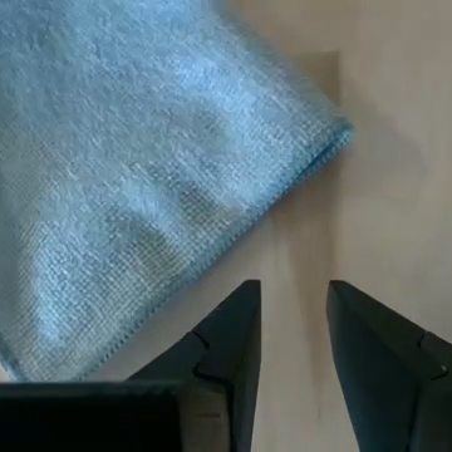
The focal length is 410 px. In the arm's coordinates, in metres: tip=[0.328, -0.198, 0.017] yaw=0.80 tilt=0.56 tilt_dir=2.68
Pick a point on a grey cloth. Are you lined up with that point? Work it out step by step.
Grey cloth: at (99, 129)
Going straight down, the gripper lands at: (309, 301)
Offset right in the image ≈ -0.078 m
Offset up in the image ≈ 0.065 m
Image right, in the arm's axes = (cos(yaw), sin(yaw)) = (cos(0.80), sin(0.80)) = (0.697, 0.717)
Image up, in the arm's axes = (-sin(yaw), cos(yaw)) = (-0.717, 0.697)
Move = offset right · image right + offset up · image up = -0.078 · (0.697, 0.717) + 0.065 · (-0.717, 0.697) = (-0.101, -0.011) m
Goal = tip + move = (0.328, -0.198) + (-0.101, -0.011) = (0.227, -0.209) m
Distance to move = √((-0.101)² + (-0.011)²) = 0.102 m
Lined up (within 0.02 m)? 0.102 ≥ 0.02, so no
